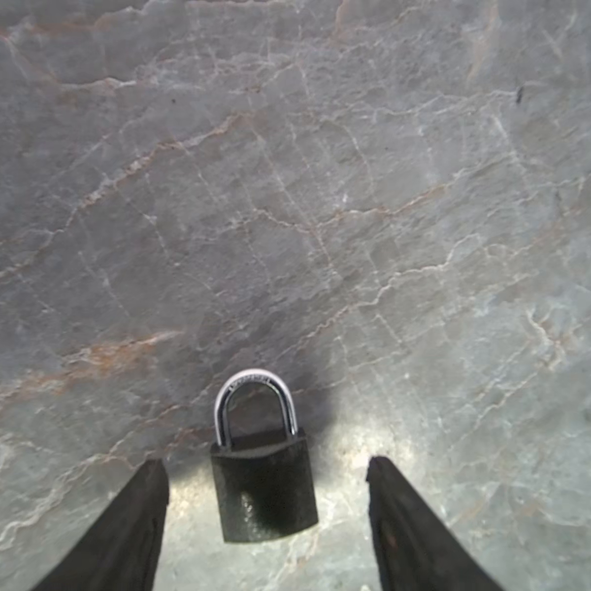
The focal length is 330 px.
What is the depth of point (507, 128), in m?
0.117
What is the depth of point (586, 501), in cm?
12.5
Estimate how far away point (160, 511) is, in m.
0.097
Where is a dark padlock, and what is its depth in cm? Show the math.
Position in the image: (263, 487)
Endpoints: (211, 462), (308, 448)
Size in pixels = sqrt((308 - 211)^2 + (462 - 448)^2) = 98 px
Physical size: about 3.2 cm
Depth = focal length * physical size / size in pixels = 330 * 3.2 / 98 = 10.8 cm
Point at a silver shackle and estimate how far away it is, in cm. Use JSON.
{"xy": [255, 405], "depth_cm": 11.6}
